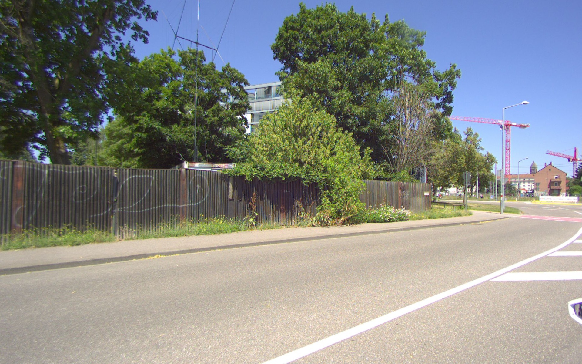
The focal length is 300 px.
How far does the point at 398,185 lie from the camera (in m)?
16.9

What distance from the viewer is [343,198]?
13968 mm

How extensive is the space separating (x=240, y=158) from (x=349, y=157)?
38.5 ft

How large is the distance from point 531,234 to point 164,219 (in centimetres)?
1288

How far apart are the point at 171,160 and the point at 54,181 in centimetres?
2335

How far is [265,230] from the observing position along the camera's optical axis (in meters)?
10.2

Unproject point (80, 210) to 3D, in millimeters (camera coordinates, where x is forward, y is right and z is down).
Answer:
(8116, -5792, 676)

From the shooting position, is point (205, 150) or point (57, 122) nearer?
point (57, 122)

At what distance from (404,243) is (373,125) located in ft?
37.8

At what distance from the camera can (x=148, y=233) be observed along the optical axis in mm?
8961

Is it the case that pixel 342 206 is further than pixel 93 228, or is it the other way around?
pixel 342 206

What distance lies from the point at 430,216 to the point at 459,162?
800 inches

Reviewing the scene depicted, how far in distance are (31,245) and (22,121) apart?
12929mm

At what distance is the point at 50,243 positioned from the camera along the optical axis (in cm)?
745

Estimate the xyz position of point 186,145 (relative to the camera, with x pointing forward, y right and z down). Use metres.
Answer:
(27.28, -9.74, -3.39)

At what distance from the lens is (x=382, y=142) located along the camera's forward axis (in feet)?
65.3

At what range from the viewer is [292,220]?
1259 cm

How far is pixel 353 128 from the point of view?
19949 mm

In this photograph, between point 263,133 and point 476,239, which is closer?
point 476,239

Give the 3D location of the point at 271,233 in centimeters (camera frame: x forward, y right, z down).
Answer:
(983, -71, 155)

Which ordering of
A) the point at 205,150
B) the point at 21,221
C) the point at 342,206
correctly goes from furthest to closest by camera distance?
the point at 205,150
the point at 342,206
the point at 21,221

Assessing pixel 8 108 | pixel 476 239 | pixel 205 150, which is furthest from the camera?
pixel 205 150

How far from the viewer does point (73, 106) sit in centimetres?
1316
